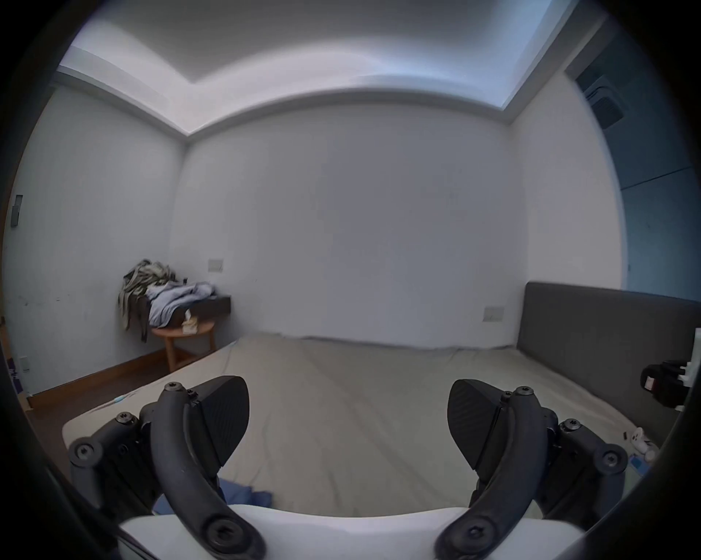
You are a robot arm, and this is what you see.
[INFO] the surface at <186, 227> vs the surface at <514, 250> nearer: the surface at <514, 250>
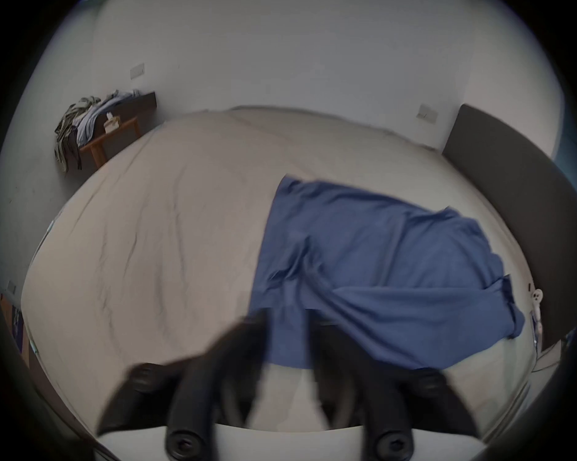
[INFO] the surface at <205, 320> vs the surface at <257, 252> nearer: the surface at <205, 320>
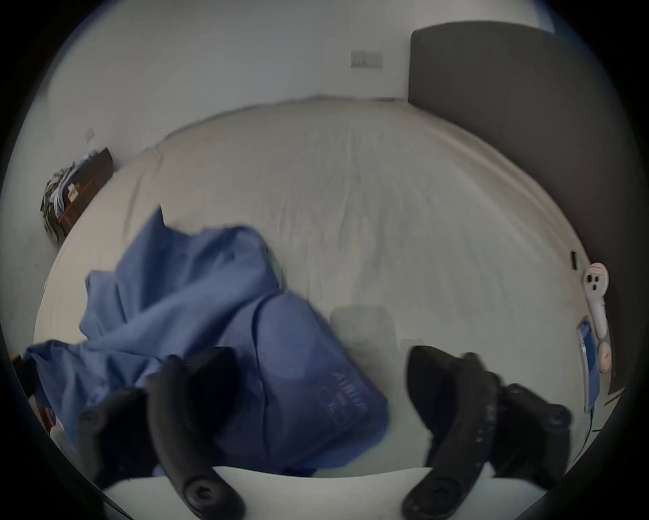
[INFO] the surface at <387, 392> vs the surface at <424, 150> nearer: the surface at <387, 392>
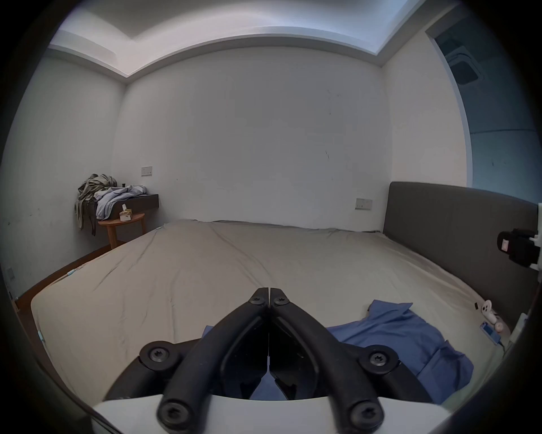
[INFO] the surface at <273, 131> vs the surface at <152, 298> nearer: the surface at <152, 298>
